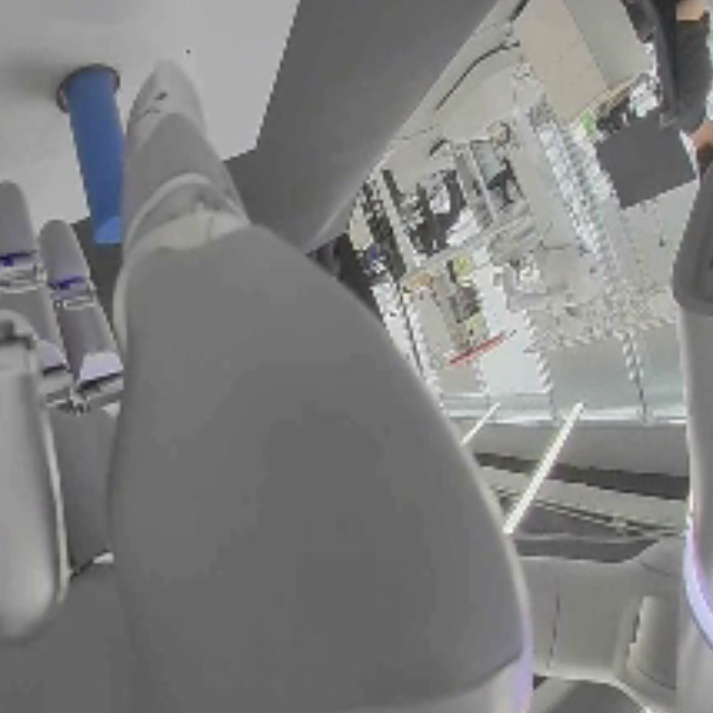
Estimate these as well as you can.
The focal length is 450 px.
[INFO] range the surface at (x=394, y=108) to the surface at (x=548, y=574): 0.36 meters.
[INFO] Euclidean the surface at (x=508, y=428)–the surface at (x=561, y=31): 3.00 meters.
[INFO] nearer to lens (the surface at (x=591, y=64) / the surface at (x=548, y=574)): The surface at (x=548, y=574).
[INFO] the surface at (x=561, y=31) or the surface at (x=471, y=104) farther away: The surface at (x=471, y=104).
